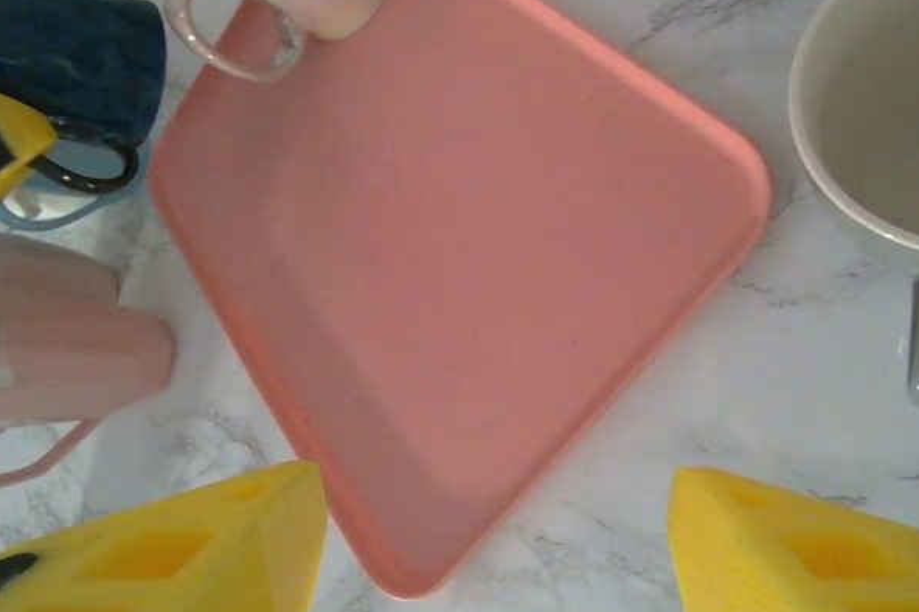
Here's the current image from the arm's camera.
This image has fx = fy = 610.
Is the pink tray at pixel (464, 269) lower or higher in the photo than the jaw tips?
In the photo, the pink tray at pixel (464, 269) appears higher than the jaw tips.
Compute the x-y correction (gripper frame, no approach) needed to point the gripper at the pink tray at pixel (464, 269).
To center the pink tray at pixel (464, 269) on the tool axis, the gripper moves 17 mm left and 63 mm down.
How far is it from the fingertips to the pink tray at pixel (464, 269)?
Around 220 mm to the pink tray at pixel (464, 269).
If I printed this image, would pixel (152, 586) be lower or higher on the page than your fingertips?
In the image, pixel (152, 586) appears lower than the fingertips.
